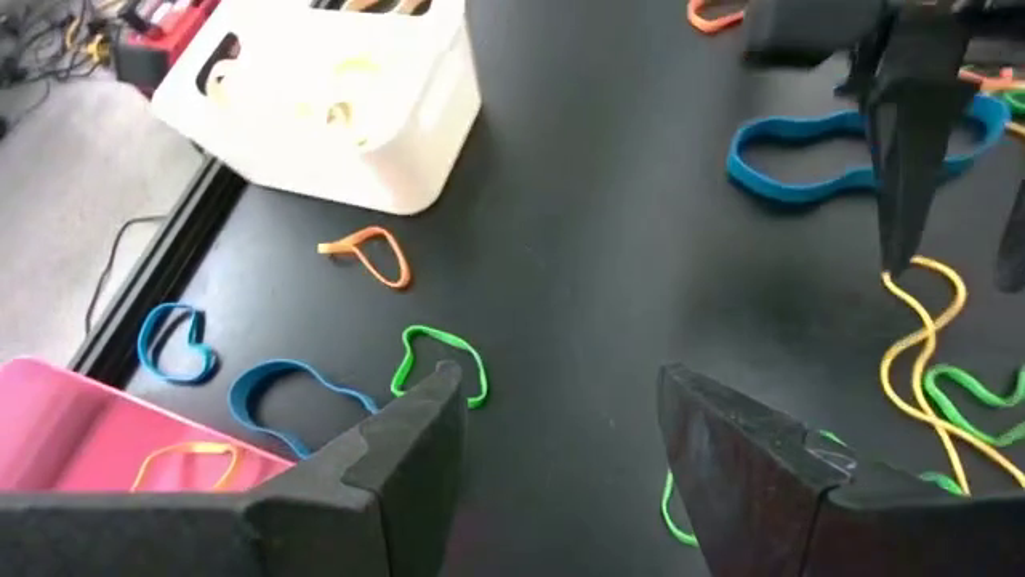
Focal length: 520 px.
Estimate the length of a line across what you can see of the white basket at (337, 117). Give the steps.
Actual size ~ 22.2 cm
Edge pixels: (152, 107), (479, 107)
Size in pixels = 479 - 152 = 327 px
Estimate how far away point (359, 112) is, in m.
0.401
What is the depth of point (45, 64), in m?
2.094
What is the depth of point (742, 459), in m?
0.070
